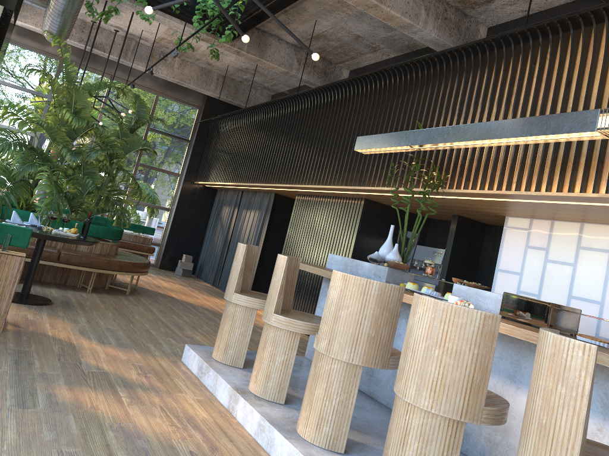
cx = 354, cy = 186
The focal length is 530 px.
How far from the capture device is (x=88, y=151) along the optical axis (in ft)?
23.8

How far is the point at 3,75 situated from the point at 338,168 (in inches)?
297

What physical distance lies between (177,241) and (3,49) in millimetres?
5772

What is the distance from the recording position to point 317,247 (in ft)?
25.8

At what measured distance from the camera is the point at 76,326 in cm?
494

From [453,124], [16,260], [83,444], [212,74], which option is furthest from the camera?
[212,74]

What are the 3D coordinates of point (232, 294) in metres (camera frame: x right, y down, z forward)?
(-1.00, 0.90, 4.34)

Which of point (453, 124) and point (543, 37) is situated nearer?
point (543, 37)

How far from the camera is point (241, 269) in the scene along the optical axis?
4.37 m

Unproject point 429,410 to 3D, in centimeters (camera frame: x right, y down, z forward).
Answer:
(33, 99, 232)

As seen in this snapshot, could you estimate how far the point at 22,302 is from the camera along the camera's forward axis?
5332 millimetres

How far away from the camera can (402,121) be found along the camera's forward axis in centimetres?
605

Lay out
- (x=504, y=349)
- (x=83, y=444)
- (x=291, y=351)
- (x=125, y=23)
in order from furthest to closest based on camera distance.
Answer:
1. (x=125, y=23)
2. (x=291, y=351)
3. (x=504, y=349)
4. (x=83, y=444)

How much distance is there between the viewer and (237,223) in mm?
10583

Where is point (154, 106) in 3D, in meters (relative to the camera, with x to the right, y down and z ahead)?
(-4.42, -1.75, 11.67)

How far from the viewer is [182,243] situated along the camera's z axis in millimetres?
11876

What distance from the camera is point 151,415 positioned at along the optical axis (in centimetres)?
324

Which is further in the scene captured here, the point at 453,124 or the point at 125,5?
the point at 125,5

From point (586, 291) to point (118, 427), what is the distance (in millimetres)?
3897

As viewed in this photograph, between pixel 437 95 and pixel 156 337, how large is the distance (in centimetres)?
381

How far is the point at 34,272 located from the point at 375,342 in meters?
4.36

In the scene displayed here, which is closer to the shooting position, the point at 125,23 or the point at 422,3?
the point at 422,3

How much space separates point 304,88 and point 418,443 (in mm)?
9233
